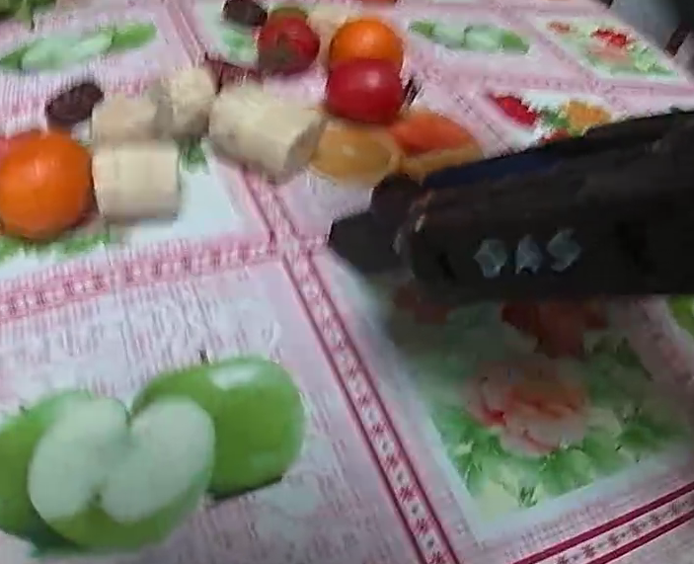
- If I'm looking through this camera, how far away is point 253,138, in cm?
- Roughly 21.1 centimetres from the viewpoint.
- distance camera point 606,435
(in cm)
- Somewhere near 16.7 centimetres.
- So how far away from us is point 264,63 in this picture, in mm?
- The depth is 278 millimetres.
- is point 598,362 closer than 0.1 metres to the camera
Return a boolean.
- False
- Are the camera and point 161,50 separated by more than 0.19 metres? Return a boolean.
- True
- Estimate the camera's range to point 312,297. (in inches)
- Approximately 7.2 inches.
